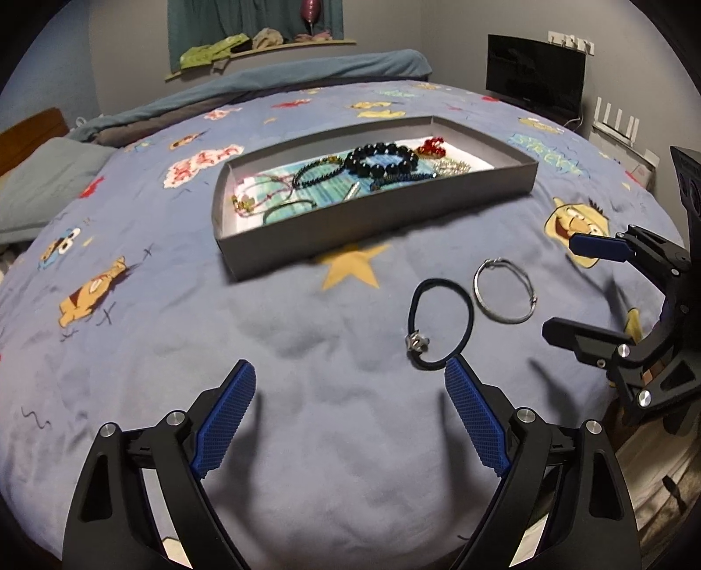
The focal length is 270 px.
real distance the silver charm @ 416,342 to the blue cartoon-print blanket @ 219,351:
0.111m.
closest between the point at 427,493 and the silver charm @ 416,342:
The point at 427,493.
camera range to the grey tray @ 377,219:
0.180m.
